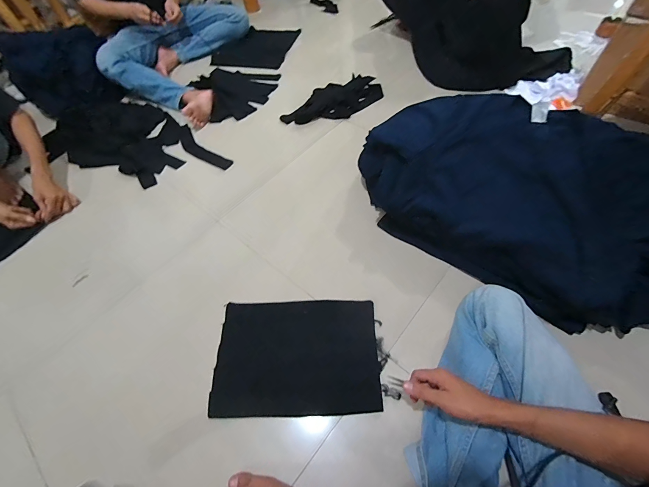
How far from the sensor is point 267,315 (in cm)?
71.3

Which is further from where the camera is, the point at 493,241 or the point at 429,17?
the point at 429,17

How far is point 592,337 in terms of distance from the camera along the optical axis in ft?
2.14

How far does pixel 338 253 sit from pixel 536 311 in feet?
1.51

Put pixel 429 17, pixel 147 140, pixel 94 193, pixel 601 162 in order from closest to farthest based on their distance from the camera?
pixel 601 162
pixel 94 193
pixel 147 140
pixel 429 17

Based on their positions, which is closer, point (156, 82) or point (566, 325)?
point (566, 325)

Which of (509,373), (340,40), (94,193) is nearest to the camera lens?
(509,373)

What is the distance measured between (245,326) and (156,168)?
67.1cm

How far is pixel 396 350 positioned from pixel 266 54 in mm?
1431

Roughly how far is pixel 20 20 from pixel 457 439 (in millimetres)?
2074

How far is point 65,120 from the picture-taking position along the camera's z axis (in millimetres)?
1221

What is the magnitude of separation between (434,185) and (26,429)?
1.02m

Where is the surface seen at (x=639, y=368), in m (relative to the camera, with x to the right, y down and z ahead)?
(0.639, 0.254, 0.610)

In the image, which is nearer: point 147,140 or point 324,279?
point 324,279

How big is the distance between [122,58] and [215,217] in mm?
874

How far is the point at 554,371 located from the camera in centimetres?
48.9

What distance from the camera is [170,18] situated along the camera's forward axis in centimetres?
127.8

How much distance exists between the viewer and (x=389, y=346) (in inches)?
25.64

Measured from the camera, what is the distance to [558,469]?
0.42m

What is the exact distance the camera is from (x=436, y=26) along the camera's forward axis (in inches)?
49.63

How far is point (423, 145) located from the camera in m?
0.70

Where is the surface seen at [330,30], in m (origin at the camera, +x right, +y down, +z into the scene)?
(0.044, -1.464, 2.067)

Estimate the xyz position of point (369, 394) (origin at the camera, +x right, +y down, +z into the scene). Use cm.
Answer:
(9.1, 30.5, 60.6)
